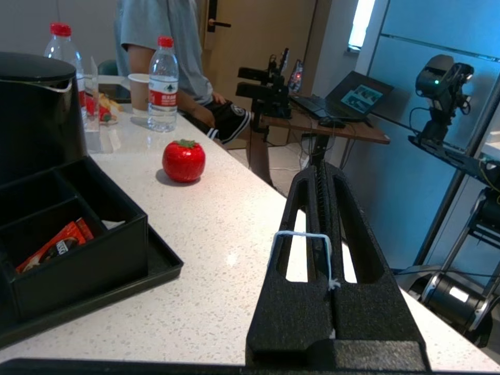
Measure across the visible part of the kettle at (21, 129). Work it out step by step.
Physical span ≈ 16.0 cm
Opposite edges: (11, 53), (28, 174)
Apparent span = √((28 - 11)² + (174 - 53)²) = 122 px
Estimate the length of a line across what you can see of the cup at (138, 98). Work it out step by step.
Physical span ≈ 10.7 cm
Opposite edges: (138, 73), (138, 116)
Apparent span = 116 - 73 = 43 px
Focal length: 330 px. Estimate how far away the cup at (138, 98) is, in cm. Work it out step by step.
Distance from the camera = focal length × physical span / apparent span = 330 × 10.7 / 43 = 82.1 cm
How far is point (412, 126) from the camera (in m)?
1.47
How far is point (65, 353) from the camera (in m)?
0.29
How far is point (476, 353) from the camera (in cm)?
37.6
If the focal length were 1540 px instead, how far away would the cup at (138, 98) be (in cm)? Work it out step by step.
Distance from the camera = focal length × physical span / apparent span = 1540 × 10.7 / 43 = 383.2 cm
